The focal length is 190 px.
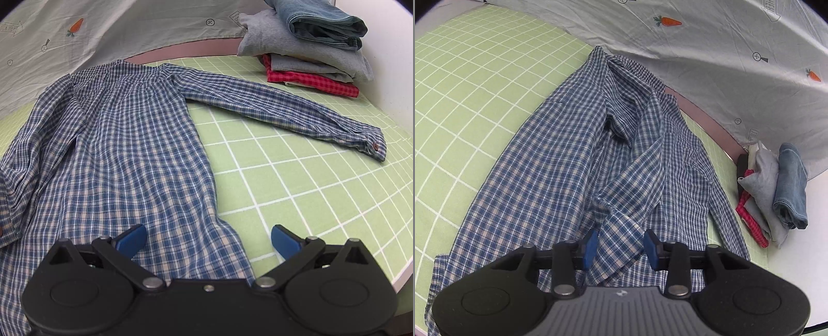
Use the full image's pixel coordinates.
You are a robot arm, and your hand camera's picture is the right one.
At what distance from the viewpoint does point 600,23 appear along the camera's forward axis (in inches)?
15.79

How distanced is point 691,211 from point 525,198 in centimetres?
30.6

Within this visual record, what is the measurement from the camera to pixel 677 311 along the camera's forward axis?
0.158 ft

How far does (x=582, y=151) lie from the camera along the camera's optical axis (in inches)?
9.04

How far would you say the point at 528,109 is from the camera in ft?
0.817

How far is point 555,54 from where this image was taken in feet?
1.112

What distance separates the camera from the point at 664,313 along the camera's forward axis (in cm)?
4.8

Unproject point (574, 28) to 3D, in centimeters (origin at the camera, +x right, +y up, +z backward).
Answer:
(-13.6, 46.3, -40.6)

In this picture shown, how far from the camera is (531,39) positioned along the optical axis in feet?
1.044

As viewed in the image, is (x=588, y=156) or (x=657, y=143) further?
(x=657, y=143)

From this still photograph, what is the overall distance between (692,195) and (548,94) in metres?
0.347

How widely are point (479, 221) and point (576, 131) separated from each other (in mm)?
169

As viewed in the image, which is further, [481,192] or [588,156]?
[588,156]

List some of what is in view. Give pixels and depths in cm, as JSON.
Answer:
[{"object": "plaid shirt", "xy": [575, 154], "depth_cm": 22.5}]

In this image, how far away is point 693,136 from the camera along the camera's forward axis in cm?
50.5

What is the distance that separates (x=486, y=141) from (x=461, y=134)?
40 millimetres

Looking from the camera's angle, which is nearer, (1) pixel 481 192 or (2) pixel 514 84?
(1) pixel 481 192

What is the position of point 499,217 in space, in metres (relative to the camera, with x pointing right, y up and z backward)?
(-0.116, -0.029, -0.157)
